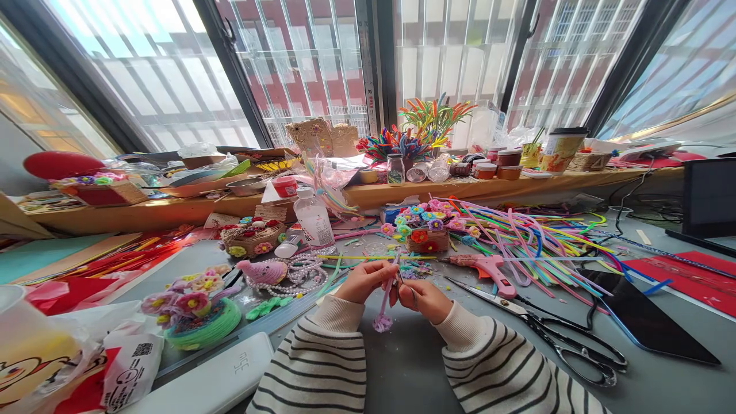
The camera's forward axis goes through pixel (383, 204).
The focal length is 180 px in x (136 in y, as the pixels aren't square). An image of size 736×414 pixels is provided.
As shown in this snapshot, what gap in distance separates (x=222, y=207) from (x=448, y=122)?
1050mm

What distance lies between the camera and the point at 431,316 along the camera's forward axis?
0.718 feet

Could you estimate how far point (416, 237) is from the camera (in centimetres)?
41.1

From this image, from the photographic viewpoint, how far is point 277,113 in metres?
1.003

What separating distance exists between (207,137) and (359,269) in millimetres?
1364

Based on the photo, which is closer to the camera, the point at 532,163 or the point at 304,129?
the point at 532,163

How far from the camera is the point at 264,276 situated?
0.337 m

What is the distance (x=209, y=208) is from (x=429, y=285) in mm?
693

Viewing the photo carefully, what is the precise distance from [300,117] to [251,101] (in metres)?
0.228

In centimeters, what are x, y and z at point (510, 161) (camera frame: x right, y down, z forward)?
(39.2, -17.6, 56.3)

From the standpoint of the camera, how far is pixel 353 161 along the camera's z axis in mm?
891

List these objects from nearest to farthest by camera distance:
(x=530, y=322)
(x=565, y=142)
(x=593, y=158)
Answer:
(x=530, y=322) → (x=565, y=142) → (x=593, y=158)

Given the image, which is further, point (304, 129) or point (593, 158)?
point (304, 129)

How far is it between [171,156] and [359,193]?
2.727 feet

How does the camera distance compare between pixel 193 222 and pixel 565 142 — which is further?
pixel 193 222

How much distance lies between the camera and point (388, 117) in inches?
39.04

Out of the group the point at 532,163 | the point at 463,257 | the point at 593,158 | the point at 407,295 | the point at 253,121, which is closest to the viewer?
the point at 407,295

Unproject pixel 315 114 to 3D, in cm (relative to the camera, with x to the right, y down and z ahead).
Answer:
(-38.7, -67.2, 102.4)

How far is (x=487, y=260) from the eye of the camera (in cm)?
37.1

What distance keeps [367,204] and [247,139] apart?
97.6cm

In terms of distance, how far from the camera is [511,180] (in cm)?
58.8

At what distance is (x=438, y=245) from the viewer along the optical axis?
1.399 ft

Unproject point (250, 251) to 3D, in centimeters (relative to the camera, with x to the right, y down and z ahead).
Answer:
(-31.2, 14.8, 42.5)
